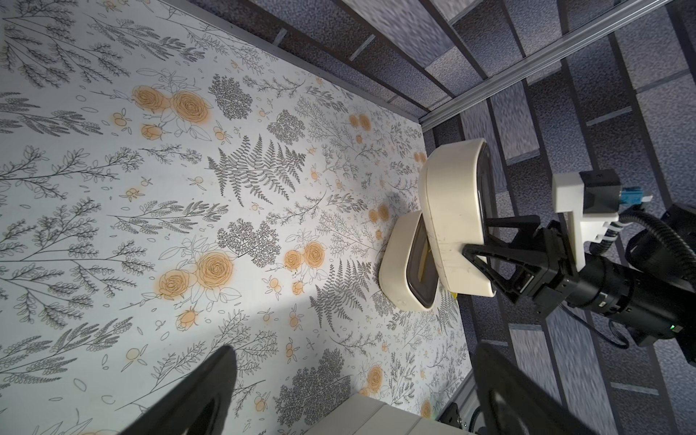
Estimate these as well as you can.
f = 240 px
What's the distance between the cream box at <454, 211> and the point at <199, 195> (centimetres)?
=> Approx. 30.8 centimetres.
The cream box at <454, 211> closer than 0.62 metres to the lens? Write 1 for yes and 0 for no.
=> 1
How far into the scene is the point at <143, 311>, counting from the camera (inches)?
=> Approx. 9.5 inches.
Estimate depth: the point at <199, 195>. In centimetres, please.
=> Approx. 29.7 centimetres.
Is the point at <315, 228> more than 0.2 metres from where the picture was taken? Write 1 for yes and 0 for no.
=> 1
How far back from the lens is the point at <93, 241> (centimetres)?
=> Approx. 22.7 centimetres.
